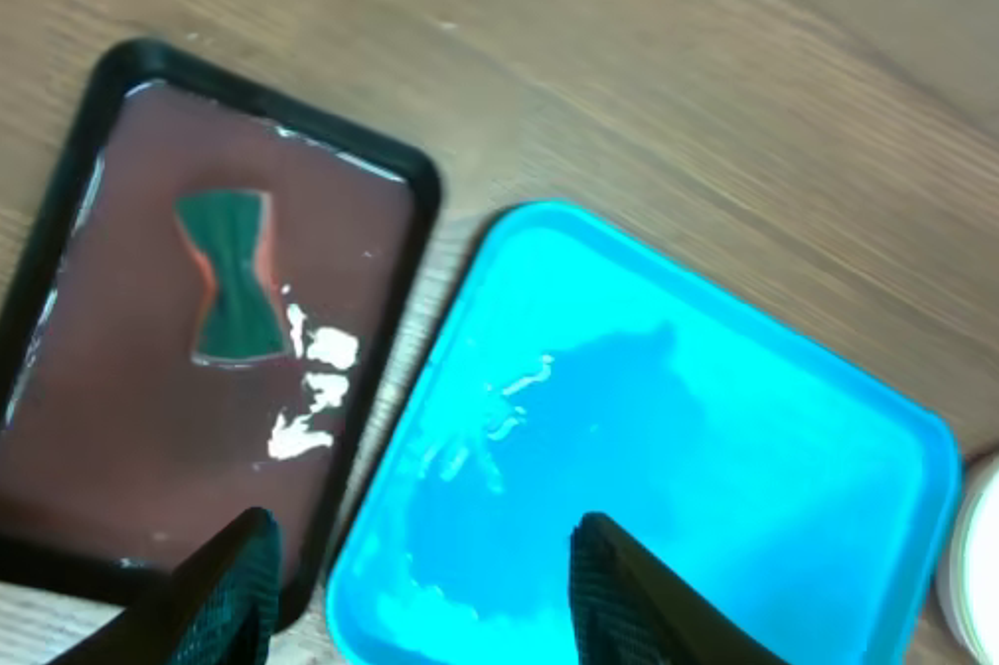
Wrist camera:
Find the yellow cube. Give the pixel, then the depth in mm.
no yellow cube in this image
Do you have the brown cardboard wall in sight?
no
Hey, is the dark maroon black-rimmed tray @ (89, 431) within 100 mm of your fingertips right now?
no
